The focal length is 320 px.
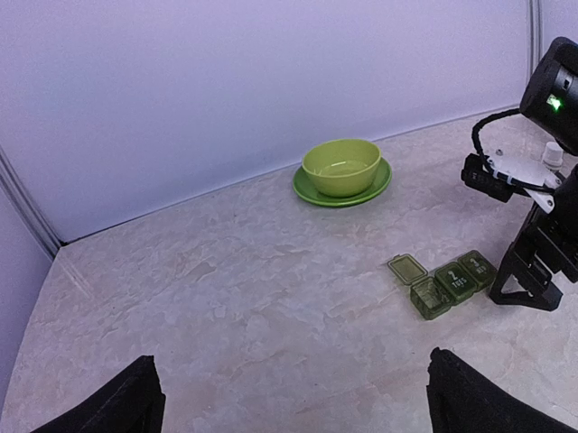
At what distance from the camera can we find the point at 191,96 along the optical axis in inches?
19.26

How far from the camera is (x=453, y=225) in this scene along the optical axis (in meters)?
0.360

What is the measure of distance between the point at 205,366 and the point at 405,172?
1.281 feet

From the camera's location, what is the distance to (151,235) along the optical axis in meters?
0.491

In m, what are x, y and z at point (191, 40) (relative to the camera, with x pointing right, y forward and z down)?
(-0.157, 0.436, -0.280)

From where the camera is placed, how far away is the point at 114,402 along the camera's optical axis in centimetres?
6.6

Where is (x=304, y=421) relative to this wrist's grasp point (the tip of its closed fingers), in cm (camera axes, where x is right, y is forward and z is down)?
(1.1, 13.1, 11.8)

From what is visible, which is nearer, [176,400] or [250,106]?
[176,400]

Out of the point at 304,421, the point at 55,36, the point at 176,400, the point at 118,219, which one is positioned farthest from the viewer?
the point at 118,219

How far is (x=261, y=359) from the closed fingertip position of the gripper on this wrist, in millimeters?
208

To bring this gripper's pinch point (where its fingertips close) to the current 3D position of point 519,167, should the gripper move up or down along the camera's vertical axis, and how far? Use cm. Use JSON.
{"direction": "up", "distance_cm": 9.4}

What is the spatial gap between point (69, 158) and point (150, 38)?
10.43 inches

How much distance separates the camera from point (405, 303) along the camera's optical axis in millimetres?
295

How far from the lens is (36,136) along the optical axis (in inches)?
17.39

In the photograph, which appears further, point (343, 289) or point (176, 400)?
point (343, 289)

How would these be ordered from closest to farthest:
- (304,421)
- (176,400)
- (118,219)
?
(304,421) → (176,400) → (118,219)

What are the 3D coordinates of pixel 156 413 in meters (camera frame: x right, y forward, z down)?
(-0.047, 0.090, 0.069)

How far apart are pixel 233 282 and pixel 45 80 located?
0.467 metres

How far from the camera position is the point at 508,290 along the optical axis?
26.3 centimetres

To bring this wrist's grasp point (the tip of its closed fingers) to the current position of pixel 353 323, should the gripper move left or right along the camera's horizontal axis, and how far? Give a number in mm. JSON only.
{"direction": "right", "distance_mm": 60}

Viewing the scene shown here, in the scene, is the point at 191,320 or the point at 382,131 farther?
the point at 382,131

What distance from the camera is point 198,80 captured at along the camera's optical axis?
47.6 cm

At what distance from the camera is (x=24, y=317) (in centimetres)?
42.0

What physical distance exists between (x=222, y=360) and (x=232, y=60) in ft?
1.431

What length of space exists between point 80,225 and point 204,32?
45.1 centimetres

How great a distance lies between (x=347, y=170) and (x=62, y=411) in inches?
20.20

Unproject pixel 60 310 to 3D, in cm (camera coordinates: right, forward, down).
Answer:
(-35.7, 39.1, 14.6)
